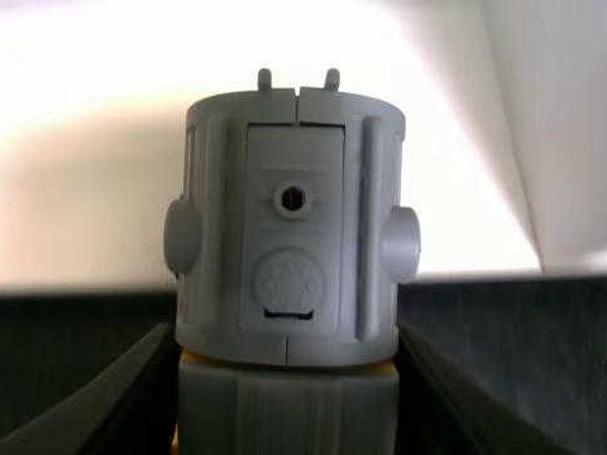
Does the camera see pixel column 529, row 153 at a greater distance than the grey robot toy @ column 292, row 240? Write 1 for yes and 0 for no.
1
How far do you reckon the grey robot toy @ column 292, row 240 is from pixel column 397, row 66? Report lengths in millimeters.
~160 mm
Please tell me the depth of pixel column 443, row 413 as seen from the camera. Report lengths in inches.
~2.6 in
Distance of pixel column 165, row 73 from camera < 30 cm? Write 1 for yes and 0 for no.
1
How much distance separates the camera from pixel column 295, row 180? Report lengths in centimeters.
~6.9 cm
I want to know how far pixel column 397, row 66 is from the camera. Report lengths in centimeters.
~20.0 cm
